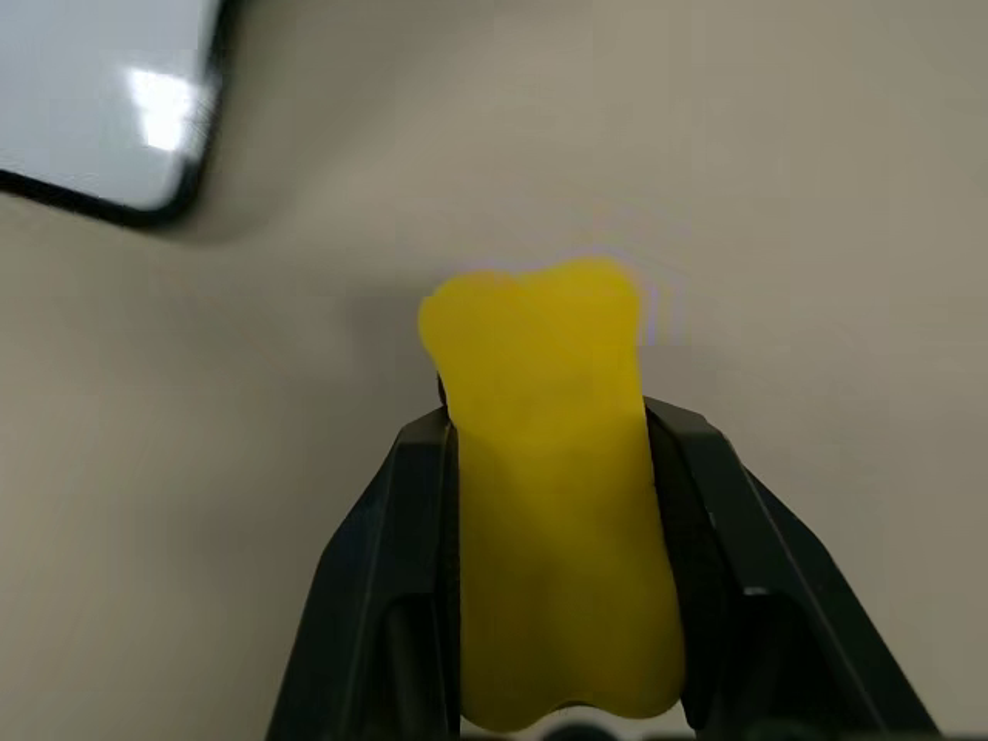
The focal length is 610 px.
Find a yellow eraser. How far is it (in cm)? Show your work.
Position in the image: (553, 508)
Opposite edges: (526, 274), (577, 703)
Size in the image = sqrt((577 - 526)^2 + (703 - 274)^2) = 432 px
Real size: about 5.8 cm
Depth = focal length * real size / size in the image = 610 * 5.8 / 432 = 8.2 cm
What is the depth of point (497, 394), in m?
0.085
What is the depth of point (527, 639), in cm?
7.5
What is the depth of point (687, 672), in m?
0.071
